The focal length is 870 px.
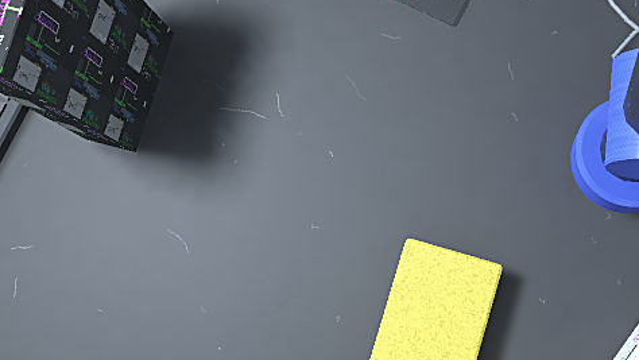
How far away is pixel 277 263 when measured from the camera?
0.64m

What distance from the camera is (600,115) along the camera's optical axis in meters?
0.58

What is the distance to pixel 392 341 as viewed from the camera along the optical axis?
0.58m

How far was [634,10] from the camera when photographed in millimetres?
626

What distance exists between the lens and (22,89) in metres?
0.52

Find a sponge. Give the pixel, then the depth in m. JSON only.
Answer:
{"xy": [433, 326], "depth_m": 0.581}

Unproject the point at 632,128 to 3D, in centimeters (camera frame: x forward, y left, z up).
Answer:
(47.0, -17.5, 2.9)

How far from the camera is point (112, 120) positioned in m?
0.62

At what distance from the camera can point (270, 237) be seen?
64.0 centimetres

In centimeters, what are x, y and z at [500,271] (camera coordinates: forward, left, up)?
(58.2, -12.4, -6.3)

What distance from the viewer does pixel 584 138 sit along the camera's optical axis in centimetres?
58.0
